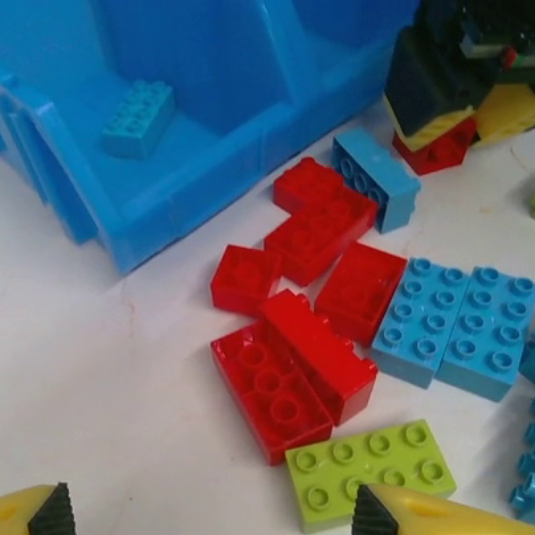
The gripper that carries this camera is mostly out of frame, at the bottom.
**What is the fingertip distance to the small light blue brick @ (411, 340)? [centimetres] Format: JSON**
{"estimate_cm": 18.7}

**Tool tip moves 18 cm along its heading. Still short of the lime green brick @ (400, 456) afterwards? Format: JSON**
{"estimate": false}

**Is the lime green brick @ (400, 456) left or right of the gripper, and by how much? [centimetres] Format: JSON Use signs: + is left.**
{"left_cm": -8.1}

